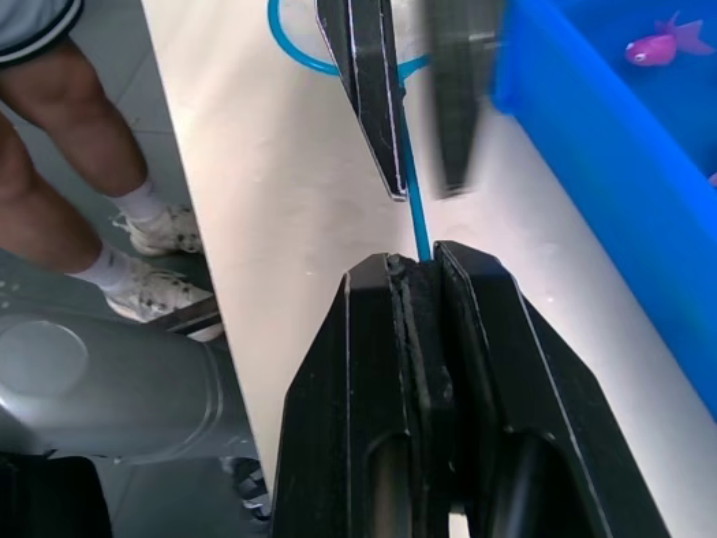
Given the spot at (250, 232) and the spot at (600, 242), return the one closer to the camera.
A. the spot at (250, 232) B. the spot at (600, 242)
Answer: B
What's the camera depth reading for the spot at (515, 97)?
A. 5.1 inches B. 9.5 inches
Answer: B
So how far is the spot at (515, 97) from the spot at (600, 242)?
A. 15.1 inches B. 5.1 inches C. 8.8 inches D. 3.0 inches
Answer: D
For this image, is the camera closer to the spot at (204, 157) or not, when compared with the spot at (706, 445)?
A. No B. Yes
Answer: A
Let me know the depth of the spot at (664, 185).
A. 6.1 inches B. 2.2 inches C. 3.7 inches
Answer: A
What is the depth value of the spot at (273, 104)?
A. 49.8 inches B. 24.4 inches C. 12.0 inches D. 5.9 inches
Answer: C
